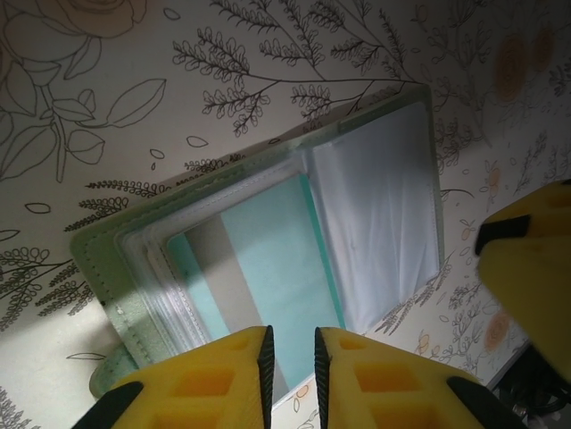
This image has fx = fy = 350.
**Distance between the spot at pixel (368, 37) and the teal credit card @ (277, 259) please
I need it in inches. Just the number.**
3.8

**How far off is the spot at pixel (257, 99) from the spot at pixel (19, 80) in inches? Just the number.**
2.6

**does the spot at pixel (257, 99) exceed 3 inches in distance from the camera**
yes

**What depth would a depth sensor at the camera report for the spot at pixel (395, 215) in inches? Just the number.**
6.5

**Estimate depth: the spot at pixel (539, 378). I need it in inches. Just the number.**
13.7

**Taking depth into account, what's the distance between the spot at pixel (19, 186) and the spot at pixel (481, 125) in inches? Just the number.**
8.7

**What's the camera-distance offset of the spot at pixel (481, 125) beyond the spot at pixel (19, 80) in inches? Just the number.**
4.7

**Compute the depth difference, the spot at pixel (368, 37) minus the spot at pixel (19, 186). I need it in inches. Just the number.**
2.1

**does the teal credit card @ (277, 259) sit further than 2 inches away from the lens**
yes

